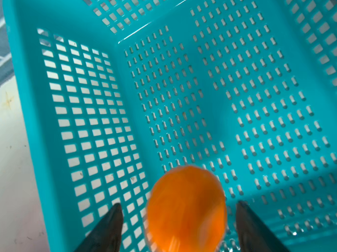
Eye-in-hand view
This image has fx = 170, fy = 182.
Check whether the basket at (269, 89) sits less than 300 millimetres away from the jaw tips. Yes.
